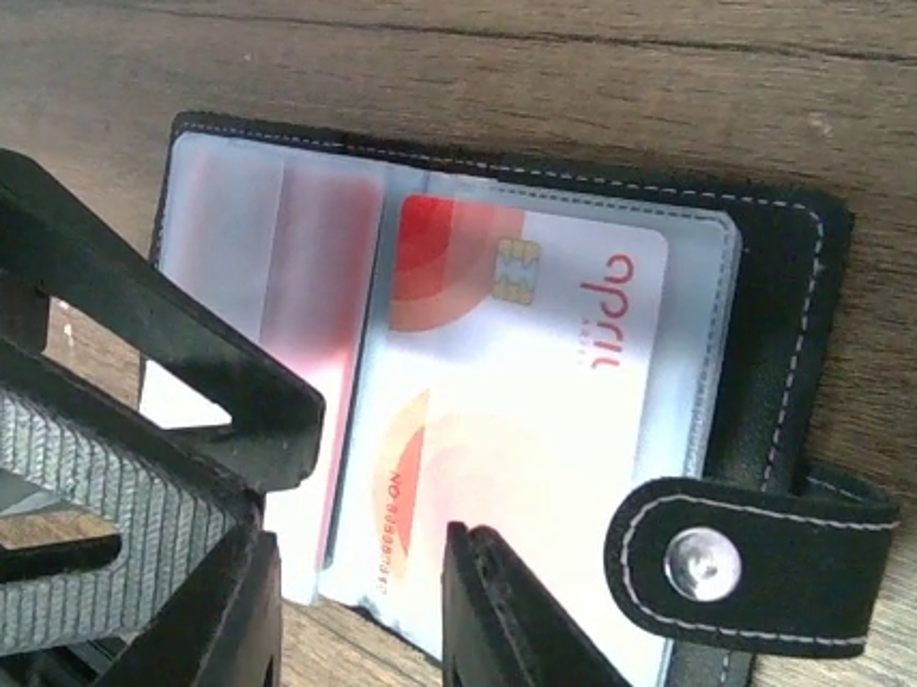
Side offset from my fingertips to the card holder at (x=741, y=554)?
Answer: Right: 51 mm.
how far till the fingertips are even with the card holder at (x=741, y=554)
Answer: 14 mm.
